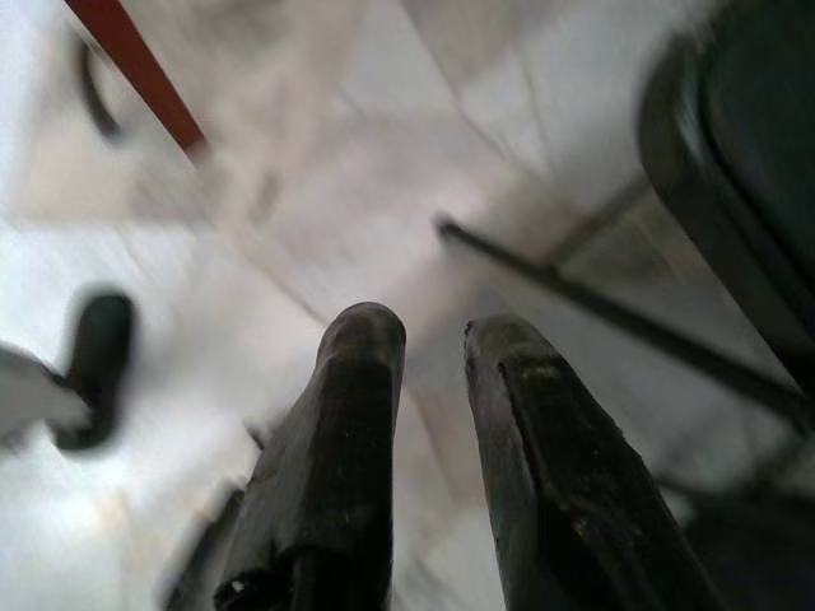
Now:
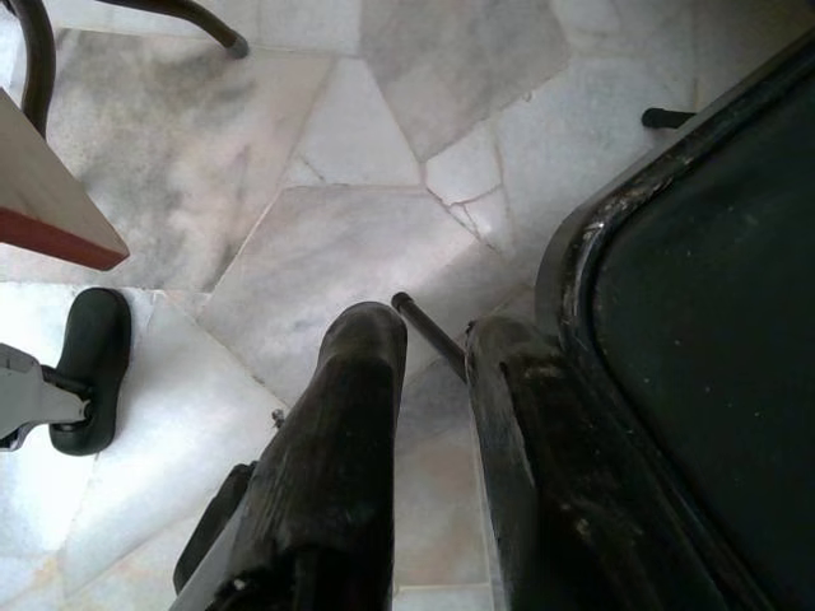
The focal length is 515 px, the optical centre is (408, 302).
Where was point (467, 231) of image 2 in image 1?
[505, 157]
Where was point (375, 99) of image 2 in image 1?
[407, 31]
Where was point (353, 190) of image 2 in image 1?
[391, 121]
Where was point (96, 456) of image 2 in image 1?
[155, 395]
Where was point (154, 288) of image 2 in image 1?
[201, 227]
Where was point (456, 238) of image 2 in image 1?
[494, 165]
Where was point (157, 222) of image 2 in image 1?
[201, 161]
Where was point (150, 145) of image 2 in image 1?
[188, 86]
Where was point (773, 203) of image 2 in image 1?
out of view
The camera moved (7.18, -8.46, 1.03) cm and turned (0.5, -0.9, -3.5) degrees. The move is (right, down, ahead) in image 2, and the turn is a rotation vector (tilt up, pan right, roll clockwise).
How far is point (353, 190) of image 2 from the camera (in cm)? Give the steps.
In image 1: (391, 121)
Lens distortion: small
Without the rotation = (391, 121) rotated by (-0.5, 0.9, 3.5) degrees = (410, 126)
Shift in y = 126 − 190 = -64 px
Pixels from centre = 126 − 302 = -176 px
Depth = (focal length × move down − pixels from centre × move ahead) ÷ shift = (515 × (-8.46) − (-176) × 1.03) ÷ (-64) = (-4356.9 − (-181.28)) ÷ (-64) = -4175.62 ÷ (-64) = 65.2 cm
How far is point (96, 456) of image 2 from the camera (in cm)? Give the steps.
In image 1: (155, 395)
Lens distortion: small
Without the rotation = (155, 395) rotated by (-0.5, 0.9, 3.5) degrees = (159, 384)
Shift in y = 384 − 456 = -72 px
Pixels from centre = 384 − 302 = 82 px
Depth = (focal length × move down − pixels from centre × move ahead) ÷ shift = (515 × (-8.46) − 82 × 1.03) ÷ (-72) = (-4356.9 − 84.46) ÷ (-72) = -4441.36 ÷ (-72) = 61.7 cm
